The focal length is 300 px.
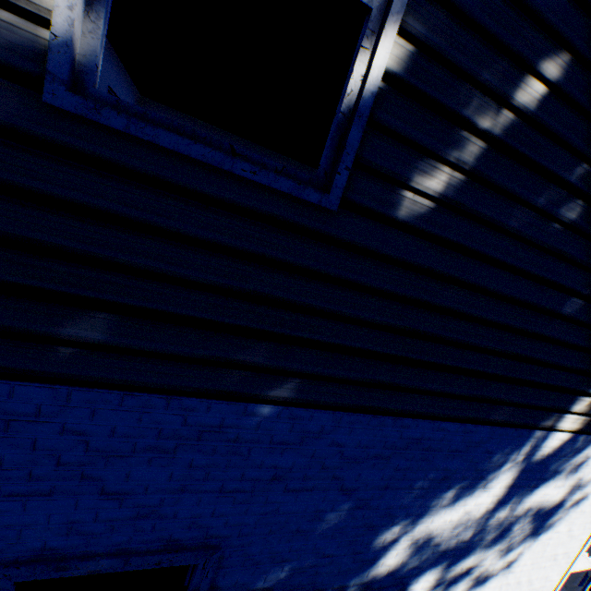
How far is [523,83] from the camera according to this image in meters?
1.35

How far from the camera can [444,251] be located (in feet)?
4.94

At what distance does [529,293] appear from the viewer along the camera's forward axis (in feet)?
5.82

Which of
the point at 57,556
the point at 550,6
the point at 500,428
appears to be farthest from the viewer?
the point at 500,428

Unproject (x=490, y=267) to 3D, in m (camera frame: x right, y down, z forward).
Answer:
(1.07, -0.15, 1.63)

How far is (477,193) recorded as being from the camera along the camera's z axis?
1.46 meters

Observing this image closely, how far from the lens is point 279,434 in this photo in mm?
1545

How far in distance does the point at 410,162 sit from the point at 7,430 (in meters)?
1.98

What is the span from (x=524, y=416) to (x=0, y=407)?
9.80 ft

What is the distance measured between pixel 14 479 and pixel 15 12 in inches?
64.8

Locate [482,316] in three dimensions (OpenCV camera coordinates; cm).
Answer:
(109, 12, 172)

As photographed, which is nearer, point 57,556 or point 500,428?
point 57,556

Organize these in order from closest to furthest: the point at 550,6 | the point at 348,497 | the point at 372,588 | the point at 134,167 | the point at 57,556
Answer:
the point at 134,167 < the point at 550,6 < the point at 57,556 < the point at 348,497 < the point at 372,588

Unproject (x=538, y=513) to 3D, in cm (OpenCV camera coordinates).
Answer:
(219, 196, 265)

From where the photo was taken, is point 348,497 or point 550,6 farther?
point 348,497

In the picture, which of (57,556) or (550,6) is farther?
(57,556)

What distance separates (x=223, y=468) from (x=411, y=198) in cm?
161

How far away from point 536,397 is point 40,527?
2979mm

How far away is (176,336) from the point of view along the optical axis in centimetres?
124

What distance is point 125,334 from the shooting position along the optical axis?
1175 mm

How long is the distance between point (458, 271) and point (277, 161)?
10239 mm

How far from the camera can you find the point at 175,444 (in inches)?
54.6

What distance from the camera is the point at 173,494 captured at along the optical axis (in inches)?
57.7
